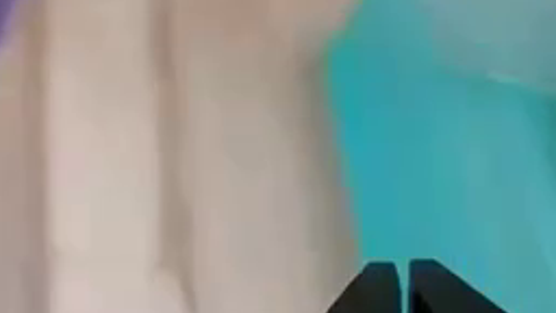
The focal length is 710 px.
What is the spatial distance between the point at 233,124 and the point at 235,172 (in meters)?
0.021

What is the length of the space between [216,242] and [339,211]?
0.195 feet

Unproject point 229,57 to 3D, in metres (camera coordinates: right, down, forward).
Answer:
(-0.020, -0.041, 0.299)

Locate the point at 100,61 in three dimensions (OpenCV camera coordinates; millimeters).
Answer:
(-65, -35, 267)

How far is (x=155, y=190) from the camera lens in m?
0.253

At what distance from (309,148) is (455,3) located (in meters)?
0.101

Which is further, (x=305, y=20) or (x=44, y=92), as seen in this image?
(x=305, y=20)

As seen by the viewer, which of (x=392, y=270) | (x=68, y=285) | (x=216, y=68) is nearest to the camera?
(x=392, y=270)

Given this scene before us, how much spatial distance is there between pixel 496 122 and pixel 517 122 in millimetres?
19

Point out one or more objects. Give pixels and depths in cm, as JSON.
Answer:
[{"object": "teal tray", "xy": [504, 142], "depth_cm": 36.7}]

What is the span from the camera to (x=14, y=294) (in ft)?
0.704

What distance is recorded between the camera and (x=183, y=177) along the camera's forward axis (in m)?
0.262

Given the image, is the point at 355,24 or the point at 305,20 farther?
the point at 305,20

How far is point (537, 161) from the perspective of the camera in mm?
375

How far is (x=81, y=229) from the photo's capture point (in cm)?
23.4

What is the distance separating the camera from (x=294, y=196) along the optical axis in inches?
11.12

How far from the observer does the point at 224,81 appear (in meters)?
0.292

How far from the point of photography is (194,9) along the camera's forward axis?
0.987 feet
